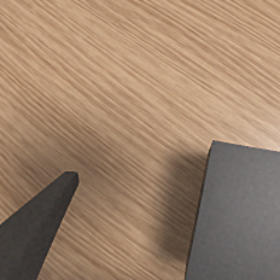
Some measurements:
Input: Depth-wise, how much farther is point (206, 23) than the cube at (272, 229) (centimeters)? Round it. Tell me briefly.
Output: I'd say 6 cm.
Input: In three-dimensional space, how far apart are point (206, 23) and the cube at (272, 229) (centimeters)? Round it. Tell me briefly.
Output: Approximately 11 cm.
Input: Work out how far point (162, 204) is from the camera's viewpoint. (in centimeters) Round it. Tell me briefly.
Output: Approximately 16 cm.
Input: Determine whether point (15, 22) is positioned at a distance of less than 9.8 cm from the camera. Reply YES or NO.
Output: NO
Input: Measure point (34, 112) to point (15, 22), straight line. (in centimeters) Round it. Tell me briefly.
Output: Somewhere around 5 cm.
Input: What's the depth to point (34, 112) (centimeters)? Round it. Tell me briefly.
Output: 17 cm from the camera.
